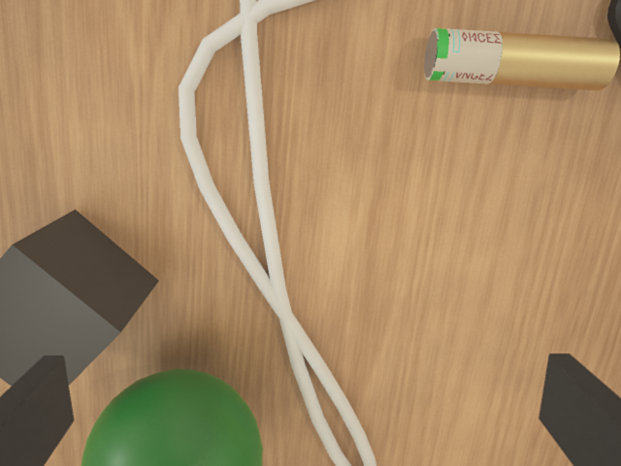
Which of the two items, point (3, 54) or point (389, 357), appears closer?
point (3, 54)

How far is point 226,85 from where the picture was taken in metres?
0.194

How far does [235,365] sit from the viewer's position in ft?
0.763

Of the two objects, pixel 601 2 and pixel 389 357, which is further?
pixel 389 357

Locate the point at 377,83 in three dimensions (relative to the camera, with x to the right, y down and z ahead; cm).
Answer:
(2.7, -5.9, 19.4)

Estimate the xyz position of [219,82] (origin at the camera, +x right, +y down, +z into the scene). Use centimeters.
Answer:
(-3.6, -6.0, 19.4)

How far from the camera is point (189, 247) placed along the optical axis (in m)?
0.214

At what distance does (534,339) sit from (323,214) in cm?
11.5

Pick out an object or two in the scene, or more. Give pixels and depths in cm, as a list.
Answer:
- ball (176, 424): 17.8 cm
- battery (520, 59): 17.5 cm
- cube (50, 300): 17.0 cm

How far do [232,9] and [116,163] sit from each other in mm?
79

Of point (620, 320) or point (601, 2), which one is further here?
point (620, 320)

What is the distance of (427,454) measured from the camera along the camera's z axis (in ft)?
0.816

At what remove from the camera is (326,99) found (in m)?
0.196

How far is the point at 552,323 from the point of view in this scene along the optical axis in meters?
0.227

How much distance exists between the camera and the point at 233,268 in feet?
0.714

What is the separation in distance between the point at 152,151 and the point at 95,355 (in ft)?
0.275

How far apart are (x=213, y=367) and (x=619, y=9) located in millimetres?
222

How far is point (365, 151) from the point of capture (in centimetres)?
20.2
